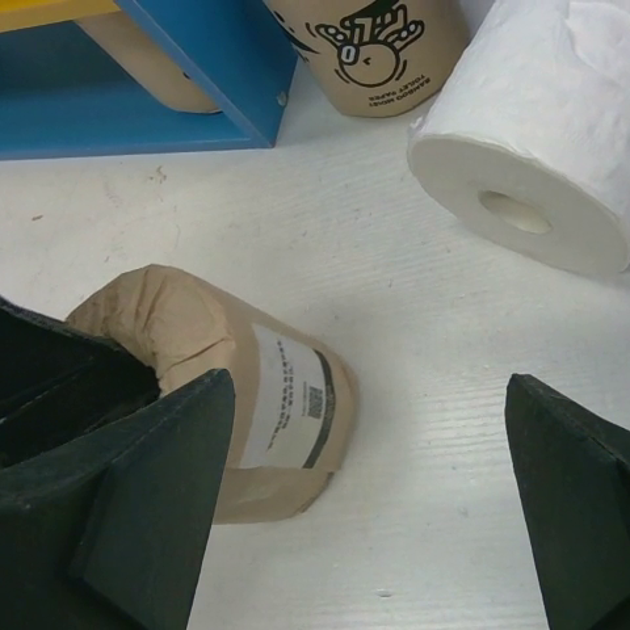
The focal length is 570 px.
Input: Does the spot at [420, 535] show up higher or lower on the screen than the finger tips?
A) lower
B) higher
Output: A)
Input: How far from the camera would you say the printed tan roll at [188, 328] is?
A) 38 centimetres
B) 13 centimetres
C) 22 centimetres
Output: C)
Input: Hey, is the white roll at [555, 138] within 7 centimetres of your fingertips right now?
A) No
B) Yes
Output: A)
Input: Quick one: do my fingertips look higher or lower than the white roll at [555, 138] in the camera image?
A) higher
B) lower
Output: B)
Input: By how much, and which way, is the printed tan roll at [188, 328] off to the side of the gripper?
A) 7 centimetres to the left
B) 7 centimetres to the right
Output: A)
